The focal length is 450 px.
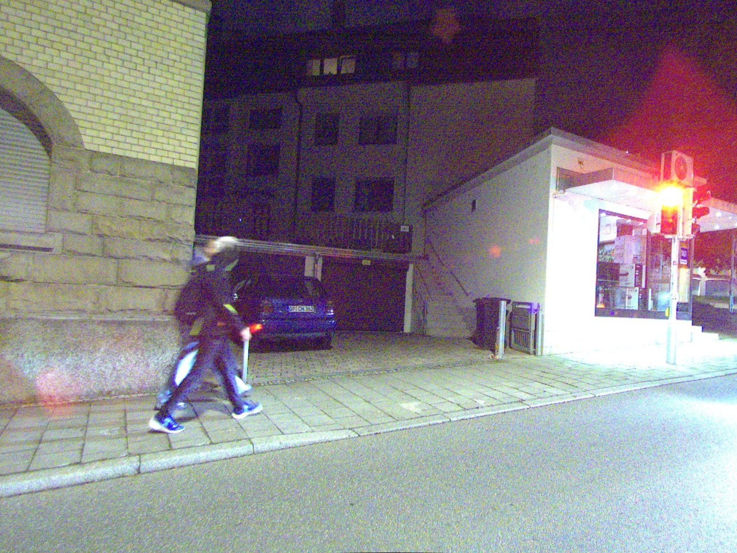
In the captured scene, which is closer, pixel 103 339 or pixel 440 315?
pixel 103 339

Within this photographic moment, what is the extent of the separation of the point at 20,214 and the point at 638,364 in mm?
9100

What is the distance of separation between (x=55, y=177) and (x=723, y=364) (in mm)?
10689

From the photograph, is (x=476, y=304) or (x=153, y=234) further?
(x=476, y=304)

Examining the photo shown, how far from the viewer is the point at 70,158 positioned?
206 inches

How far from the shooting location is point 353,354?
26.3 ft

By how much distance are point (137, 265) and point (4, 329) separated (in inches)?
53.5

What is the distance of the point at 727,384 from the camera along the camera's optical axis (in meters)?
6.60

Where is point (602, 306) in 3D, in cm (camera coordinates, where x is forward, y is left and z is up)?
(947, -504, -62)

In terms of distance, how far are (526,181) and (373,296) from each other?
5.68 metres

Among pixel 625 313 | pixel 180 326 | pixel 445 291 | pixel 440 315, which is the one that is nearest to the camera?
pixel 180 326

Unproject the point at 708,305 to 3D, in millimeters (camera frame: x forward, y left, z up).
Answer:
(22386, -17579, -1450)

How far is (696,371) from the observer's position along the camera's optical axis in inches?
289

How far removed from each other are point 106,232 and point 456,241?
975cm

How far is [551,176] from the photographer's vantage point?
8.78 metres

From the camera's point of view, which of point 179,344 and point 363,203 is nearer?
point 179,344

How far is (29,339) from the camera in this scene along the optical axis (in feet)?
16.5

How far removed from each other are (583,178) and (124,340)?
7.81 m

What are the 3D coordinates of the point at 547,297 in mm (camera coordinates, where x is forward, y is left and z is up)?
(8784, -3564, -404)

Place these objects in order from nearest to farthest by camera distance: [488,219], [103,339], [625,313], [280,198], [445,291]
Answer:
[103,339], [625,313], [488,219], [445,291], [280,198]

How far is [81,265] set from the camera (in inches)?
207

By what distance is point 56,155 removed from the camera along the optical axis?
5.18m

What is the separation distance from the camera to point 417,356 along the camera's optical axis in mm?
8013
